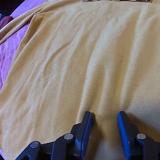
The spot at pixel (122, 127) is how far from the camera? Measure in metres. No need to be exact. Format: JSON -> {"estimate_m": 0.09}
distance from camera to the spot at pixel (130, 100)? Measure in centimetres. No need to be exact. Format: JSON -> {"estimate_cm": 11}
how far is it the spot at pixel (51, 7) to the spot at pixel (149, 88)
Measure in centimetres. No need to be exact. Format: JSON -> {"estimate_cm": 31}
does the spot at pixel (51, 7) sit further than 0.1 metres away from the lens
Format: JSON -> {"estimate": true}
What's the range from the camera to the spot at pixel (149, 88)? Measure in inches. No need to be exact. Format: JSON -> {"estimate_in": 4}
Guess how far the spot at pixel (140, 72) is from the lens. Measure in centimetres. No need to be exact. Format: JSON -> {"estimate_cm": 12}
